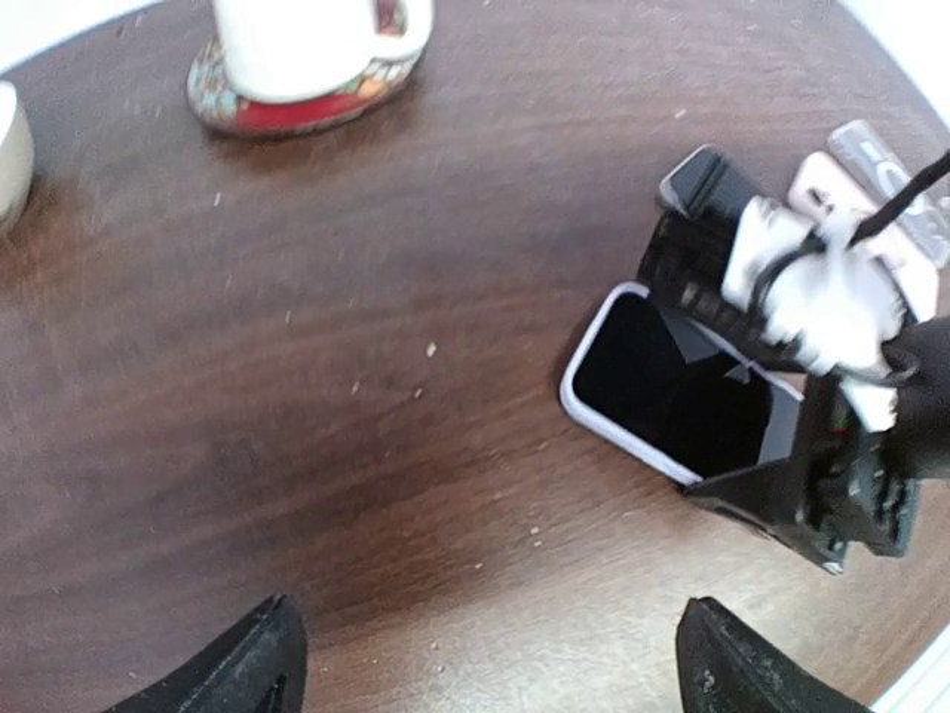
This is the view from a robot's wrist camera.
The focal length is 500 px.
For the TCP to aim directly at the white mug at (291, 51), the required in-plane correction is 11.3 centimetres left and 15.7 centimetres up.
